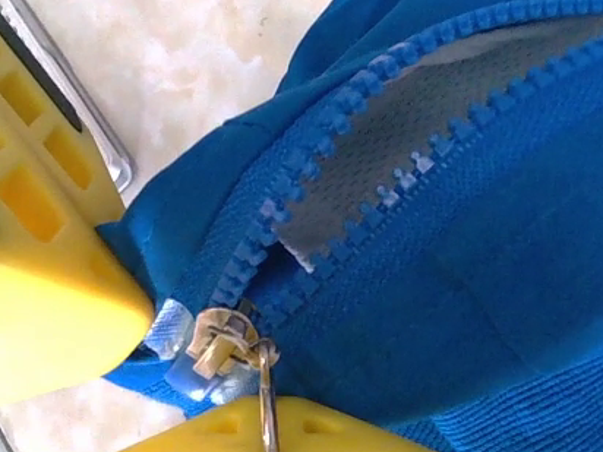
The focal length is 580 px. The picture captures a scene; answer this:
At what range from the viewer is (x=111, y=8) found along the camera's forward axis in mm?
262

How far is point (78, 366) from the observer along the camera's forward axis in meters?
0.09

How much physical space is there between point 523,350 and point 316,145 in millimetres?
62

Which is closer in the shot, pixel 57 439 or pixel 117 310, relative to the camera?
pixel 117 310

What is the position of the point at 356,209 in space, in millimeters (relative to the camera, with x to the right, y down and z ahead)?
(11, -3, 118)

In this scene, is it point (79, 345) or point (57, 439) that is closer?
point (79, 345)

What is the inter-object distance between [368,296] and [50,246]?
6.5 centimetres

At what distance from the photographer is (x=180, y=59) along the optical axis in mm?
241

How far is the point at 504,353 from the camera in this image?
0.12 m

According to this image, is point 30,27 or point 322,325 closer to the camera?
point 322,325

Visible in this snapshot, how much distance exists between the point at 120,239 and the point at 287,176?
0.100ft

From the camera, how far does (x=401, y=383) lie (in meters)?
0.12

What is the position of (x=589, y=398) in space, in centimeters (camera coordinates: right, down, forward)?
(6.7, 4.0, 13.9)

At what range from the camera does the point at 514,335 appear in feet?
0.40

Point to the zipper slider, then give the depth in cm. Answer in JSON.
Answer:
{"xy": [212, 344], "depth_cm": 9.7}

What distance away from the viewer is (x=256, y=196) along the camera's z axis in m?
0.10

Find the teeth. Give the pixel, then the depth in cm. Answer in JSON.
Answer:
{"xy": [423, 163], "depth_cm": 12.1}

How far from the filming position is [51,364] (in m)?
0.08

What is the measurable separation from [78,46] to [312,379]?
21.9 cm
